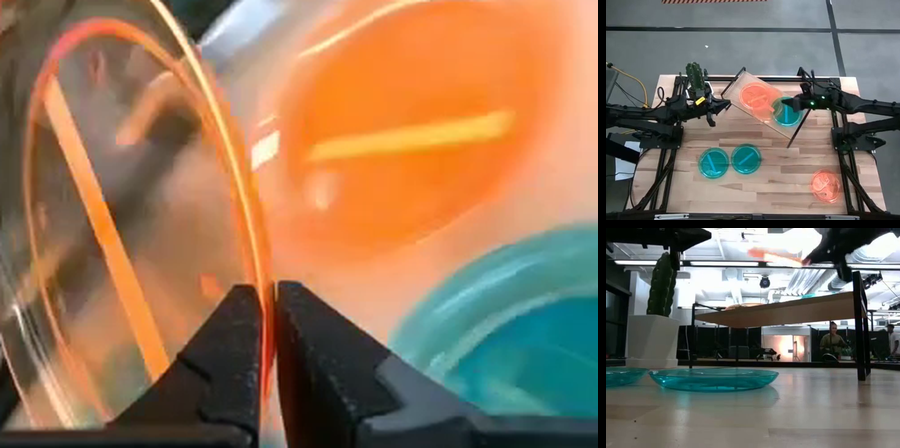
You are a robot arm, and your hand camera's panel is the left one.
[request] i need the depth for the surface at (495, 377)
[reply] 20.0 centimeters
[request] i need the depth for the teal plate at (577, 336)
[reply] 18.9 centimeters
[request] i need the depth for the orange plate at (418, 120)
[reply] 26.5 centimeters
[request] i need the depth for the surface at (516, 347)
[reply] 19.8 centimeters
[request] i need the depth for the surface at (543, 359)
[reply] 19.4 centimeters
